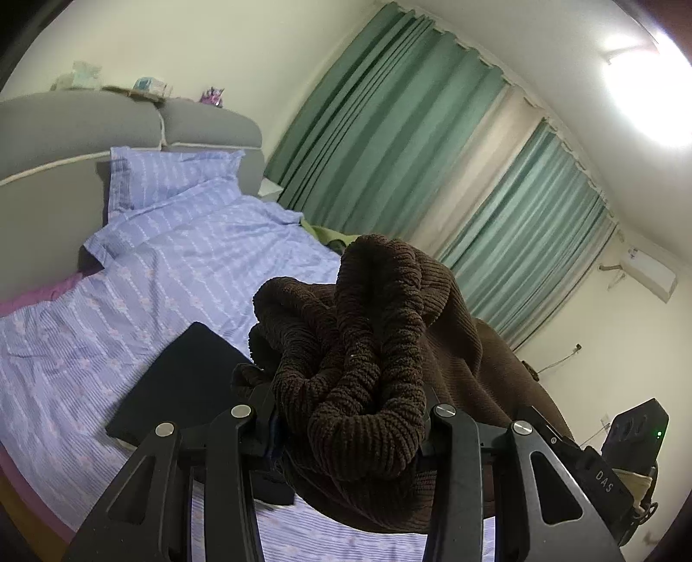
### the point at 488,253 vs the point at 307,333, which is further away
the point at 488,253

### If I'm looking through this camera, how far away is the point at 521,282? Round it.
8 ft

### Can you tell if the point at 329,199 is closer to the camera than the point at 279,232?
no

